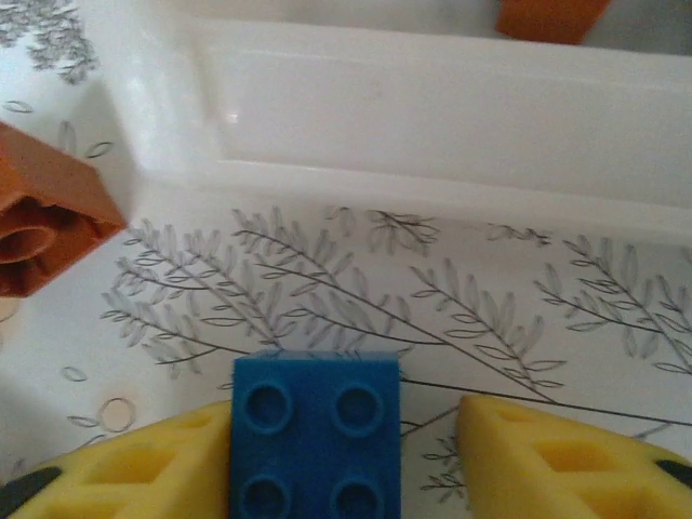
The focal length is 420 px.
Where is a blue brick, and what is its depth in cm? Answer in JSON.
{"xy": [316, 451], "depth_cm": 7.4}
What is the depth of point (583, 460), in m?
0.070
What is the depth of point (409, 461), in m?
0.094
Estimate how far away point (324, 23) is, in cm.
10.5
